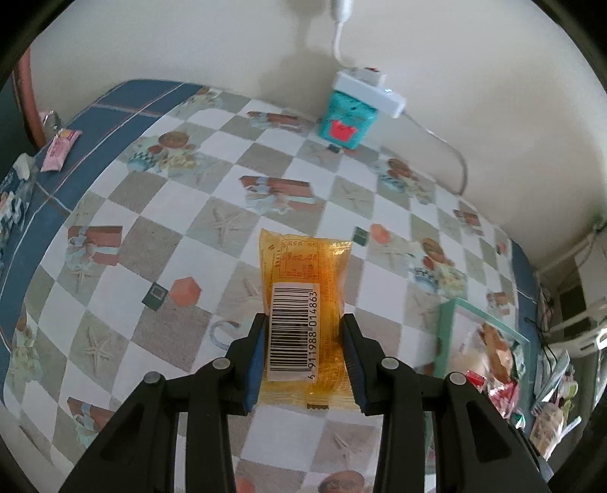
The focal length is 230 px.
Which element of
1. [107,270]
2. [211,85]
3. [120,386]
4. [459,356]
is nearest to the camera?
[120,386]

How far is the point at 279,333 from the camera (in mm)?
107

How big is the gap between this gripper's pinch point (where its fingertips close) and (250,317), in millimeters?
94

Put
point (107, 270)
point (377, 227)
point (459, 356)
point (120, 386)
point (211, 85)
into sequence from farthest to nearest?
1. point (211, 85)
2. point (377, 227)
3. point (459, 356)
4. point (107, 270)
5. point (120, 386)

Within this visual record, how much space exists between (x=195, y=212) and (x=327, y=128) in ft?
0.828

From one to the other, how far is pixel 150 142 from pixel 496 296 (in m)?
0.651

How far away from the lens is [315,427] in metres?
0.179

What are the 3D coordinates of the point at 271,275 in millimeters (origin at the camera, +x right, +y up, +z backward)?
(-16, -8, -123)

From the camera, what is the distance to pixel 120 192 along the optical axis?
218mm

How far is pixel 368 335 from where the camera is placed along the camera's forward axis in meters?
0.233

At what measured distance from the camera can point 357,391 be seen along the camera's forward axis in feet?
0.240

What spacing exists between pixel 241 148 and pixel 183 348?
0.268 m

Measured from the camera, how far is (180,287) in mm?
201

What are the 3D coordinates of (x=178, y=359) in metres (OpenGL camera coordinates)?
(-0.110, -0.088, -0.173)

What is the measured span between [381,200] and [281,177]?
0.152m

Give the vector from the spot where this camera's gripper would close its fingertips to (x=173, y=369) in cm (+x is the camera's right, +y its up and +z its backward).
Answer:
(-11.4, -6.1, -3.7)

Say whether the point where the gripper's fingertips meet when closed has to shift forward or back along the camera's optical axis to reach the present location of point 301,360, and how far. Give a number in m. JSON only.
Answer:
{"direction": "back", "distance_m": 0.028}

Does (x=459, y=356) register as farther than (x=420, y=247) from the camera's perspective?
No

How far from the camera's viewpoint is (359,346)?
0.088 m

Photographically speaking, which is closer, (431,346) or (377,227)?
(431,346)

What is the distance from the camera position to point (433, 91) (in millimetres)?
274

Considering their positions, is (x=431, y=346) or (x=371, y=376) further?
(x=431, y=346)

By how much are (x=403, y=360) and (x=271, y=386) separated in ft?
0.627

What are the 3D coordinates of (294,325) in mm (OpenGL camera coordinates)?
(-4, -31, -109)

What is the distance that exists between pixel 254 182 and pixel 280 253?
18.3 cm

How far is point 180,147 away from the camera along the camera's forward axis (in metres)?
0.272

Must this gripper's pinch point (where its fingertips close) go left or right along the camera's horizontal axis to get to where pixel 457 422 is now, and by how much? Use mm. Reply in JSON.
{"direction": "right", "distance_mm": 44}
